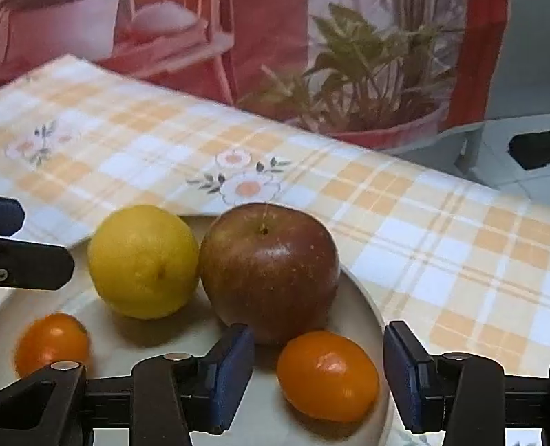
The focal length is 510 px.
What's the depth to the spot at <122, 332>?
~0.252 metres
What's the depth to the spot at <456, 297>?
~0.263 metres
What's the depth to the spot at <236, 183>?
~0.353 metres
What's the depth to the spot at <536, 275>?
~0.270 metres
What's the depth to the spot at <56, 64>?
~0.552 metres
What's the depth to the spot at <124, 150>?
~0.394 metres
